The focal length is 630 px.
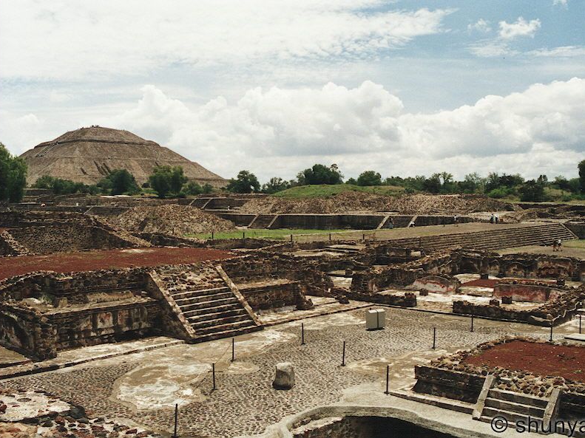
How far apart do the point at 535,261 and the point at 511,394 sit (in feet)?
68.9

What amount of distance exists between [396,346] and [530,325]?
5361mm

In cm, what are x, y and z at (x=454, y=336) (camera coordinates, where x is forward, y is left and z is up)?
(1827, -475, -345)

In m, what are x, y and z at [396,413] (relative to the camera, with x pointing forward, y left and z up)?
(11.97, -1.98, -3.73)

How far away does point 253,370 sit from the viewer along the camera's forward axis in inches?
589

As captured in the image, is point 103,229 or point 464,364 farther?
point 103,229

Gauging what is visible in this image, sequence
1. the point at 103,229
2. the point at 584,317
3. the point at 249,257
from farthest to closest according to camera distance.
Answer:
the point at 103,229 → the point at 249,257 → the point at 584,317

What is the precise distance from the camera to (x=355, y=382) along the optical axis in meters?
13.9

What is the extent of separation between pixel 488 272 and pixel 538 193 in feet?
137

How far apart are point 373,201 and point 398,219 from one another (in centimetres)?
1306

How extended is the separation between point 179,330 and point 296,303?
5598 millimetres

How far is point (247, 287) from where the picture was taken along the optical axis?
21.3 metres

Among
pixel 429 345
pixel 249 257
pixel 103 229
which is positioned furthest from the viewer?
pixel 103 229

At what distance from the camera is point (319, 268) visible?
1172 inches

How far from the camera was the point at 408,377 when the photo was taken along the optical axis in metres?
14.2

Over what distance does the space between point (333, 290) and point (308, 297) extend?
123cm

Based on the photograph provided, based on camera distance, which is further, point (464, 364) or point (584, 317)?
point (584, 317)

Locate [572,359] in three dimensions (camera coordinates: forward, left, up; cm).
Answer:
(1375, -621, -311)

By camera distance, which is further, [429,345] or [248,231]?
[248,231]

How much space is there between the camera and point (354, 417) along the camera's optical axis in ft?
39.4

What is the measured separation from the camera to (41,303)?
59.9ft

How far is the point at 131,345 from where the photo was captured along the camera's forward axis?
17107mm

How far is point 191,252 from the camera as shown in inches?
1022
